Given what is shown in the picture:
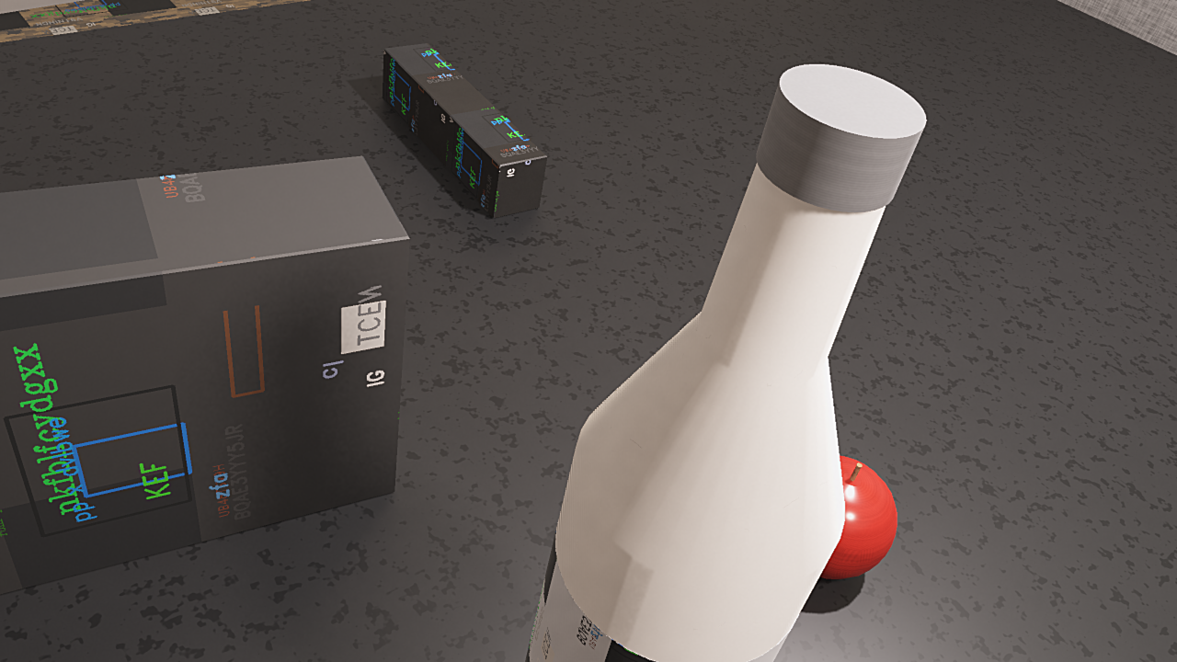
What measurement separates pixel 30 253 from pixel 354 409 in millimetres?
142

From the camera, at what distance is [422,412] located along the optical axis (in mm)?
521

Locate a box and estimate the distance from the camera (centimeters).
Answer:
(463, 130), 66.9 centimeters

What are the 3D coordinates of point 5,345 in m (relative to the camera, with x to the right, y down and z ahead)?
(-0.198, 0.005, 0.329)

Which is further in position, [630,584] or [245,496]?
[245,496]

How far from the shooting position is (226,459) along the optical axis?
411mm

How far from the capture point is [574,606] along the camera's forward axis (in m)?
0.273

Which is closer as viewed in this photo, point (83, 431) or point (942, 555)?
point (83, 431)

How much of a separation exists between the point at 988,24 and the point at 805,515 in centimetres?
106.8

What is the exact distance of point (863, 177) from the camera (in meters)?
0.189

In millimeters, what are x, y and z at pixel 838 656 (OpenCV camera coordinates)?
(116, 151, 449)

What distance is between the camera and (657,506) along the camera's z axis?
0.237 metres

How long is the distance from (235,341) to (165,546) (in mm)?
119

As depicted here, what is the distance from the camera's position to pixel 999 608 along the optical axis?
1.596ft

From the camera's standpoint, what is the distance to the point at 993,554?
1.682 feet

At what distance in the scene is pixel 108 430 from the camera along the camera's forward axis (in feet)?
1.223

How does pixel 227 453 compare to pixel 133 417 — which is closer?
pixel 133 417

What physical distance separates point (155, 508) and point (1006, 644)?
0.399 meters
